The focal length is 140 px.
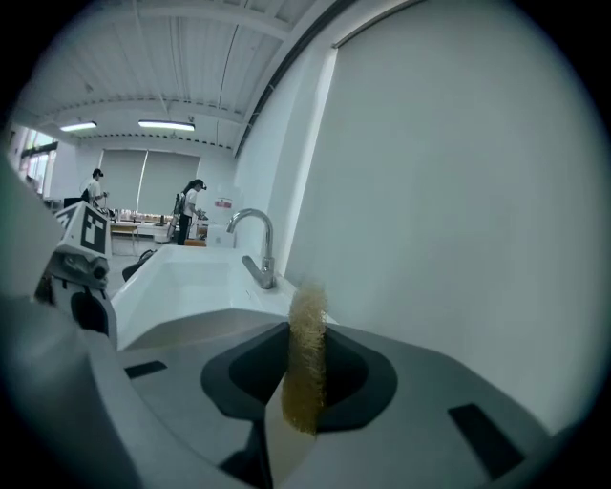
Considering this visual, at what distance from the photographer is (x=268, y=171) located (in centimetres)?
76.2

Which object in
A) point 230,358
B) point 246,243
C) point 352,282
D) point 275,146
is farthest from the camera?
point 246,243

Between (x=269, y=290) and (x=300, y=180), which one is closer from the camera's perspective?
(x=269, y=290)

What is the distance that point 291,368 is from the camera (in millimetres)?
89

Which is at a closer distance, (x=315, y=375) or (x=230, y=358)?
(x=230, y=358)

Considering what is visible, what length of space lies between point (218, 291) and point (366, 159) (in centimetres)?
80.2

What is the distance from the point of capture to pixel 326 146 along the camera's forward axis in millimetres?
606

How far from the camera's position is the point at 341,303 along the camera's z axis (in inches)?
18.70

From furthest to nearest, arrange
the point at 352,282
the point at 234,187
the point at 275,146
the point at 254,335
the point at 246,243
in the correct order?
1. the point at 234,187
2. the point at 246,243
3. the point at 275,146
4. the point at 352,282
5. the point at 254,335

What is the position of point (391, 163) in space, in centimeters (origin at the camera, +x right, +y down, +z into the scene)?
(26.8, -25.6, 35.2)

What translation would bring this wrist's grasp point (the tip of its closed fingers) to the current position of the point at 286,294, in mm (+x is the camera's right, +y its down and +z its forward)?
(-40, 90, 345)

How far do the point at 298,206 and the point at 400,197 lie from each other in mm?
515

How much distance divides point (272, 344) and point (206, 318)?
7.11 inches

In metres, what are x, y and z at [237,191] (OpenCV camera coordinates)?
(-0.725, -0.661, 1.493)

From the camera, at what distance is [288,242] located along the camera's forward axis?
78.7 cm

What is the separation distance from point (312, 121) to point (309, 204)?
532 mm

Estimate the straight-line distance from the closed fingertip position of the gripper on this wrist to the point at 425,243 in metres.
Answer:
0.350

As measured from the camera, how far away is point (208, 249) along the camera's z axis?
783 mm

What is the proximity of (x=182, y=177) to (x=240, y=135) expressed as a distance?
75.75 inches

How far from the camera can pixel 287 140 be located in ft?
2.131

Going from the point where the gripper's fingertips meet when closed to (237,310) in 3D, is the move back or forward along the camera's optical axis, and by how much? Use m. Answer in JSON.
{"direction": "forward", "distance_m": 0.119}

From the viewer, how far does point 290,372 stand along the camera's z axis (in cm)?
8.8

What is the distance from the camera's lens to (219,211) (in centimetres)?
144.1

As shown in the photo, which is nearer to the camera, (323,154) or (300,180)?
(323,154)

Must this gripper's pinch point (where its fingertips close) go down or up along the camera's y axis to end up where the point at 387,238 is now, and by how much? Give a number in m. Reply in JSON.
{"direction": "up", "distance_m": 0.085}

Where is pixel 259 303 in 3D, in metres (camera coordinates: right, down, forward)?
(-0.127, 0.160, 0.414)

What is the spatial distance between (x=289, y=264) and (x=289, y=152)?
59.7cm
